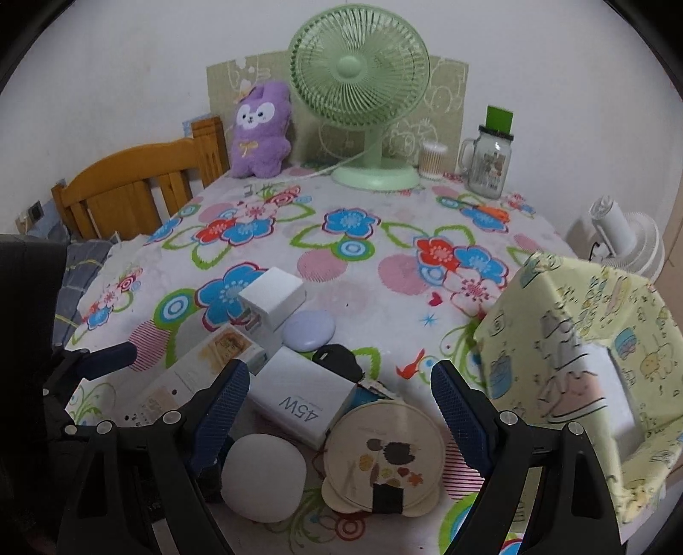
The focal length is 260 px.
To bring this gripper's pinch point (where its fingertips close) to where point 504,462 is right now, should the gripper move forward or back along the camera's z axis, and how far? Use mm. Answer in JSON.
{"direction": "back", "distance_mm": 80}

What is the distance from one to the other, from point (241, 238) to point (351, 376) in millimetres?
232

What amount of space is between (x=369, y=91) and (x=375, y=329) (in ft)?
1.030

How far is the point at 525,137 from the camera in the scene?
1.412 ft

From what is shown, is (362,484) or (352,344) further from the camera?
(352,344)

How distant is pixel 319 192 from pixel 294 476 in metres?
0.404

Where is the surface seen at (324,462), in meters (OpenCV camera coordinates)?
(-0.009, 0.099, 0.129)

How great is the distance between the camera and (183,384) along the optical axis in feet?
0.485

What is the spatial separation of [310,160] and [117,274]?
471 millimetres

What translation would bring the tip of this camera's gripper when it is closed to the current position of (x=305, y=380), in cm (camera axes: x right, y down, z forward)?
(-2.2, 1.6, 2.2)

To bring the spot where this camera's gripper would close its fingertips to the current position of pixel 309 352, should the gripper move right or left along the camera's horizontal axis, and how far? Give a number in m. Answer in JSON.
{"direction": "left", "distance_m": 0.024}

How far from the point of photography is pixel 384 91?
280 mm

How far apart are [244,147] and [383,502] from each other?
0.570m

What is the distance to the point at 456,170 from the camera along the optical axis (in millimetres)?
527

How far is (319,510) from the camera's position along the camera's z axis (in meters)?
0.113

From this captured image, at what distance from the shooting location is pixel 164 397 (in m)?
0.138

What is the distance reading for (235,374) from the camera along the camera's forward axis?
0.099m

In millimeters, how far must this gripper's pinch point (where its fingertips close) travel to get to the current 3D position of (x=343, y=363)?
58

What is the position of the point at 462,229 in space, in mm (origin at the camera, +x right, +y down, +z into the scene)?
(173, -89, 335)

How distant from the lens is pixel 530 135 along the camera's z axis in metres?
0.422

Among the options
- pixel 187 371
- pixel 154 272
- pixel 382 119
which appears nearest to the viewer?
pixel 187 371

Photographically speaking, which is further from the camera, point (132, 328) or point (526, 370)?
point (132, 328)

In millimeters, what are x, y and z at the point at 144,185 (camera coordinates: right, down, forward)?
(-586, -322, 578)

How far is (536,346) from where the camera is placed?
108 mm

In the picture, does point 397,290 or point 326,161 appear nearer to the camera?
point 397,290

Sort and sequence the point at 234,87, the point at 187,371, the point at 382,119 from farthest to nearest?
the point at 234,87 → the point at 382,119 → the point at 187,371

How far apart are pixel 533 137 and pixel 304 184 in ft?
1.857
